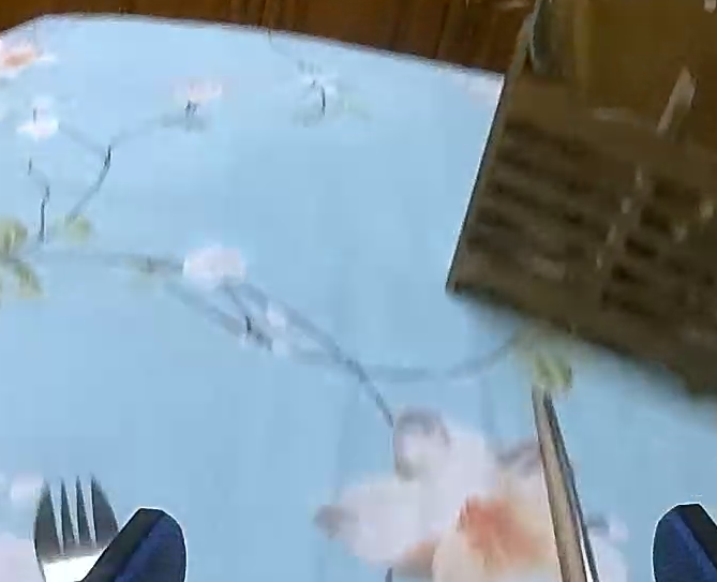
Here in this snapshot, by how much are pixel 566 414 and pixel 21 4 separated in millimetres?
1358

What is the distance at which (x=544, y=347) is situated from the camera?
1.001 ft

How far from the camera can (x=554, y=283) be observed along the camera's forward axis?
0.993 feet

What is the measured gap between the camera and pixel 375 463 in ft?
0.779

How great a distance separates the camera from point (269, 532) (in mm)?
208

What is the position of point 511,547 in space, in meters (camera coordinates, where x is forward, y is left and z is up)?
(0.219, -0.054, -0.091)

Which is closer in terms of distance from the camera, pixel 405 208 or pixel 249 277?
pixel 249 277

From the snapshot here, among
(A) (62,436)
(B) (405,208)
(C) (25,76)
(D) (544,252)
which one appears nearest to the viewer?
(A) (62,436)

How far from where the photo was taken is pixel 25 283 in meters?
0.272

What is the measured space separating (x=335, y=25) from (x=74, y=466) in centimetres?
117.8

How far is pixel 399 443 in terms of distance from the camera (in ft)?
0.811

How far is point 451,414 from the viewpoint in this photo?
263mm

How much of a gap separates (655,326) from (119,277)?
0.251m

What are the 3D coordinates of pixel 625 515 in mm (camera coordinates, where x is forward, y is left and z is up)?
(236, -105, -88)

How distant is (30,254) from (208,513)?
16.1cm

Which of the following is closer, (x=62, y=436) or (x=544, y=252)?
(x=62, y=436)

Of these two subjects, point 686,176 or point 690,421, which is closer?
point 686,176

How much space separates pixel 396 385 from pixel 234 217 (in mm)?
131

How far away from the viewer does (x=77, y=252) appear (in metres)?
0.295

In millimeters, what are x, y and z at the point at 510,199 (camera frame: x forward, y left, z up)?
(288, -67, 41)

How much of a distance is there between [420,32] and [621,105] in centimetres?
103.4

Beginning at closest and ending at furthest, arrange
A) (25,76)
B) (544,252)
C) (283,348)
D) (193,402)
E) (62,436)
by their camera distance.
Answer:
(62,436), (193,402), (283,348), (544,252), (25,76)

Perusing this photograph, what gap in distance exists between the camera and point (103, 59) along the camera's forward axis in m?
0.467
